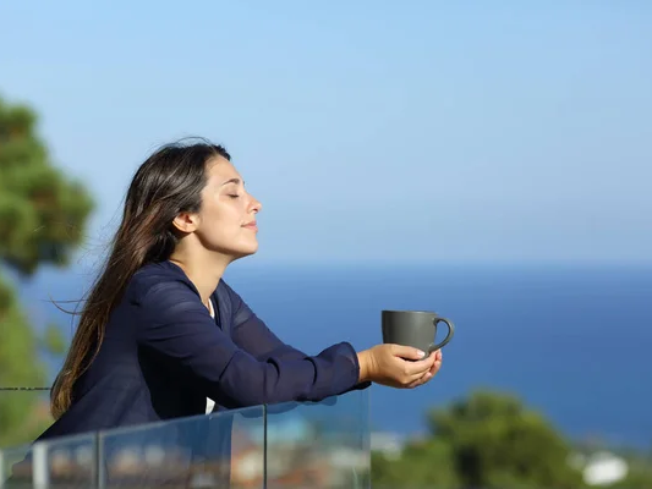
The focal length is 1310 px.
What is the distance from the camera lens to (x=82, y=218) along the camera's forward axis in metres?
16.3

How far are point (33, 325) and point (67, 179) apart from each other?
2193mm

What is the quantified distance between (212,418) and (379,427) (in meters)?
57.4

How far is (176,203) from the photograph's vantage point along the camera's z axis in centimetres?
251

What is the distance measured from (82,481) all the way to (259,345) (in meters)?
0.97

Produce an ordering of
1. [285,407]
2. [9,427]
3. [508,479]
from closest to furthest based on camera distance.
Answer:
[285,407] < [9,427] < [508,479]

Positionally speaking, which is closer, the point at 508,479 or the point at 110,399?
the point at 110,399

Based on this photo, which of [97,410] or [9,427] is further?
[9,427]

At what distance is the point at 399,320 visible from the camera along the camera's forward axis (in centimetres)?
243

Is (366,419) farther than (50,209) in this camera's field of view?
No

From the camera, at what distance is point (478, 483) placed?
33.9 metres

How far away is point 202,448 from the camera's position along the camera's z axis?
208 centimetres

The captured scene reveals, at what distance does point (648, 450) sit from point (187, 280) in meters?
55.1

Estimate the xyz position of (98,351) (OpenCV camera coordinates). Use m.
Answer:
(-0.43, 0.20, 2.45)

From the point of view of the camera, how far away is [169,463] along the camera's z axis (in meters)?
2.02

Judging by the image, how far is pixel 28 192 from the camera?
1697 cm

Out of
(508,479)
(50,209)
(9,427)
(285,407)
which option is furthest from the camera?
(508,479)

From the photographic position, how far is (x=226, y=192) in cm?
256

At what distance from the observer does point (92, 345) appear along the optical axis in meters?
2.50

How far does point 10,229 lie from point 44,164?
1.59 m

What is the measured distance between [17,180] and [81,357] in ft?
49.6

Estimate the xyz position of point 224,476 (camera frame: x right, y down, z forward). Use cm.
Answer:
(-17, 38, 218)

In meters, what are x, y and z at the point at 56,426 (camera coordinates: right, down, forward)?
(-0.50, 0.34, 2.45)
